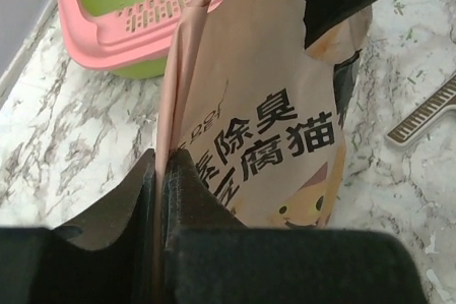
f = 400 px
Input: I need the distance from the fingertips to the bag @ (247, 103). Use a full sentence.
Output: The separation between the fingertips and the bag measures 2.1 inches.
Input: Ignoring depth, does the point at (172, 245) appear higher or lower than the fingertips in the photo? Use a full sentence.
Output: The point at (172, 245) is lower in the photo.
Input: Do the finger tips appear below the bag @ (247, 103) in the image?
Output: Yes.
